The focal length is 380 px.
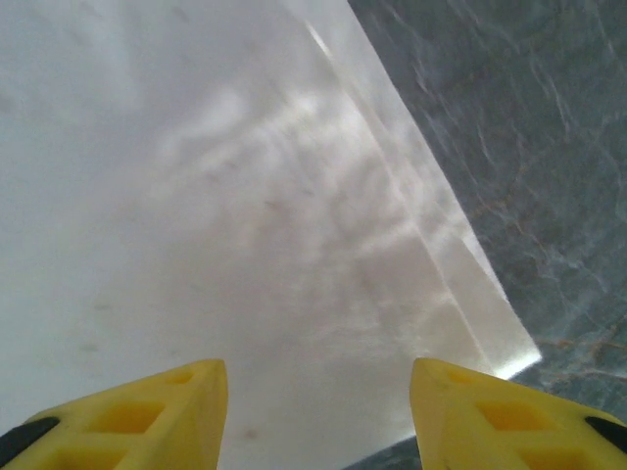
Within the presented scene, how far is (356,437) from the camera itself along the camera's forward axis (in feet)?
0.412

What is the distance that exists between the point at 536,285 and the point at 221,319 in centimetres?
9.8

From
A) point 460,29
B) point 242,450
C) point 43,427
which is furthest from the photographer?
point 242,450

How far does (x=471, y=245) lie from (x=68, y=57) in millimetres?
130

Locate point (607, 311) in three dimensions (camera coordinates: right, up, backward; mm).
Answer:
(91, -25, -118)

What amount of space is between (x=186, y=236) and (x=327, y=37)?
0.071 meters

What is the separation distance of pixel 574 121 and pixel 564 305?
0.055 meters

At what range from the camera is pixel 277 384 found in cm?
12.3

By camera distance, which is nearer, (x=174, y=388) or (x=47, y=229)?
(x=174, y=388)

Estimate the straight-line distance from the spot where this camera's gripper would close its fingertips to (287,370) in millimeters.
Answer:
32

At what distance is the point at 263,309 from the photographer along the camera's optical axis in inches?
4.70

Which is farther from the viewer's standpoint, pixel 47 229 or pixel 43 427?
pixel 47 229

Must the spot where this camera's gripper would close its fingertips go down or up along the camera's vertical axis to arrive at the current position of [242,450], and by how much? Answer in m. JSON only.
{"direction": "down", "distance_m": 0.038}

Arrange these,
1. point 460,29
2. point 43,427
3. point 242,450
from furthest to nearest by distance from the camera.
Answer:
point 242,450 → point 460,29 → point 43,427

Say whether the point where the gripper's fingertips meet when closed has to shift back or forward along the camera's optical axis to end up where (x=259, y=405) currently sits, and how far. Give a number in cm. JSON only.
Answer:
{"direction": "forward", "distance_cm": 3.1}

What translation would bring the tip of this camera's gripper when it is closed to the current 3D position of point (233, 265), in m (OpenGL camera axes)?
(-0.026, 0.025, -0.024)

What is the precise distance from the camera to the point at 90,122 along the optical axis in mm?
111

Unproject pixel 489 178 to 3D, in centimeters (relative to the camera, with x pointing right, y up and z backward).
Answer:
(5.1, 1.6, -11.3)

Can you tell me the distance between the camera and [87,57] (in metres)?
0.109

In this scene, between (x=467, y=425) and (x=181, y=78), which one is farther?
(x=181, y=78)

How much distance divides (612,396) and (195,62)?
0.165m

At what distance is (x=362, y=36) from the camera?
4.21 inches

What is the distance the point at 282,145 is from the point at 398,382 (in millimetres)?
83

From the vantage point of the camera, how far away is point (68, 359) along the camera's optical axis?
0.123 m

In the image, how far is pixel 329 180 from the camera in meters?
0.113

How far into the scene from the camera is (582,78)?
108 millimetres

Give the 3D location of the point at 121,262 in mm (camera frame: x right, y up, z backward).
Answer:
(-60, -10, -118)
